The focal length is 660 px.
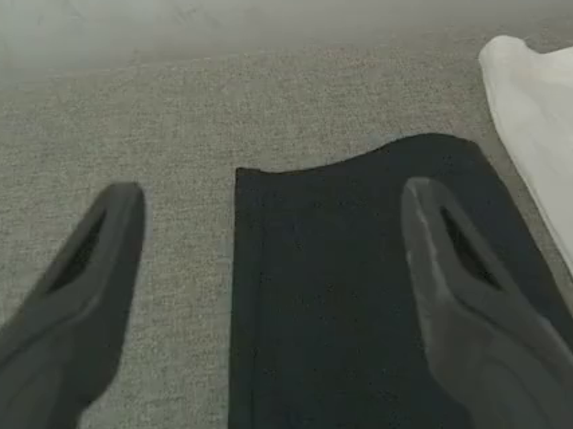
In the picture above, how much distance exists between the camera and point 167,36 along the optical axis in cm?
43.7

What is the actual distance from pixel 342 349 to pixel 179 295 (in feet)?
0.21

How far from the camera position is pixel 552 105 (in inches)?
11.17

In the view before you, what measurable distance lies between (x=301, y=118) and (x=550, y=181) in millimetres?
111

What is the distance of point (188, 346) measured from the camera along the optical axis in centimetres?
23.9

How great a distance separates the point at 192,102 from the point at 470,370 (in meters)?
0.26

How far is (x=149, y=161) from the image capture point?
0.29 meters

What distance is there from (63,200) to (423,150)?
0.508ft

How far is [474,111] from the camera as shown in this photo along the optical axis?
0.29m

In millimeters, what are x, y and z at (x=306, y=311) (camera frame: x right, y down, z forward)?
(7, 34, 241)

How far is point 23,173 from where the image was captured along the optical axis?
29.9cm

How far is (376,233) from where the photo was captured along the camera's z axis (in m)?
0.26

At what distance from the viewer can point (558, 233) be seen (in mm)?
245

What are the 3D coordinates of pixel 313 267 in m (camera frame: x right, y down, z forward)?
(0.010, 0.019, 0.251)

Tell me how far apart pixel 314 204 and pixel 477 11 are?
0.786 feet

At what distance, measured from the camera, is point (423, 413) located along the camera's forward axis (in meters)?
0.21

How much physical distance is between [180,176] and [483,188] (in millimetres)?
127

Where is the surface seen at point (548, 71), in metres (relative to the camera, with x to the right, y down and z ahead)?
(0.121, -0.065, 0.297)
